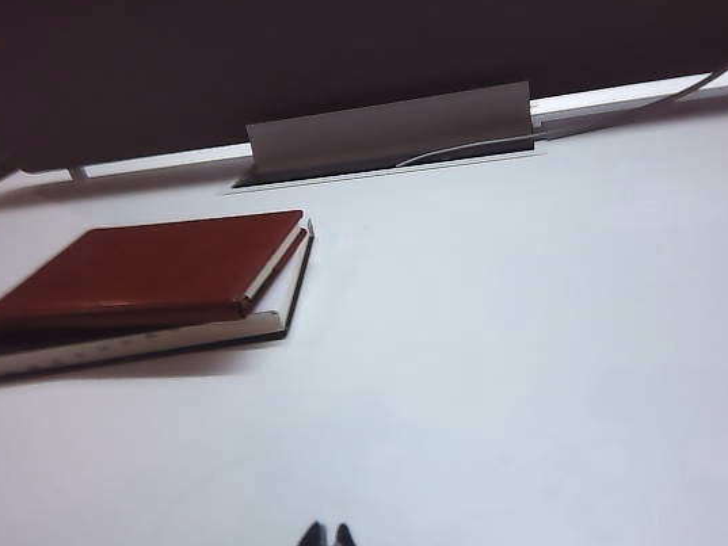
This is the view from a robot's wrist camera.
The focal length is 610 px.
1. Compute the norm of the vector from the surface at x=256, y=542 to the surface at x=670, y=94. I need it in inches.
~27.5 in
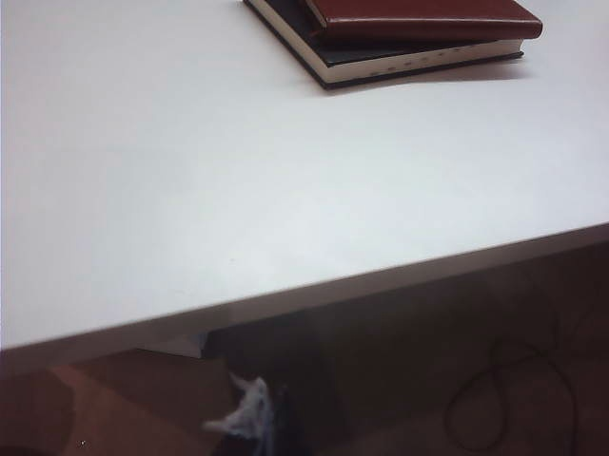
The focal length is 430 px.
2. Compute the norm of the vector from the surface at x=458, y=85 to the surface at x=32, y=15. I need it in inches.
~15.0 in
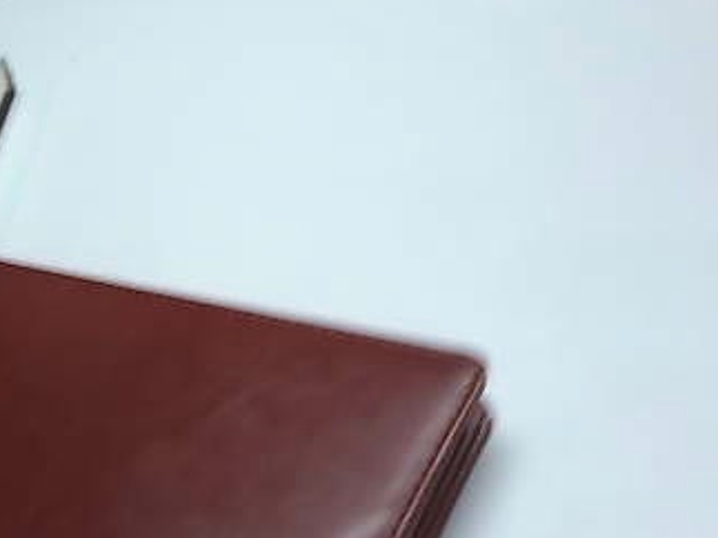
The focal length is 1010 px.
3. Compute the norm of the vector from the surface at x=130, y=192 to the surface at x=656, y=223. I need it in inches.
~8.1 in
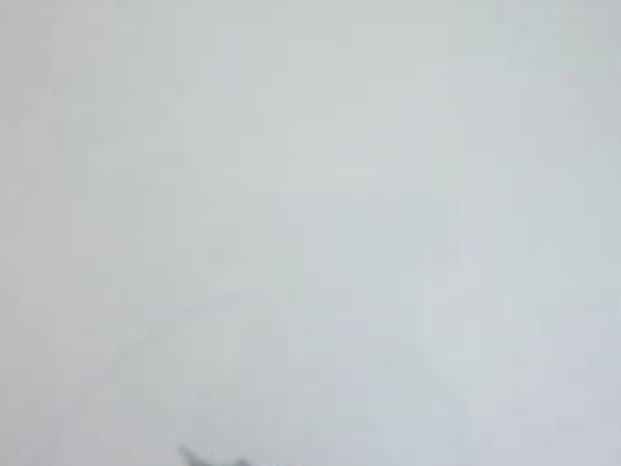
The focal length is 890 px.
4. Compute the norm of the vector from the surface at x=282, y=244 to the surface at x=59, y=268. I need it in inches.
~3.1 in
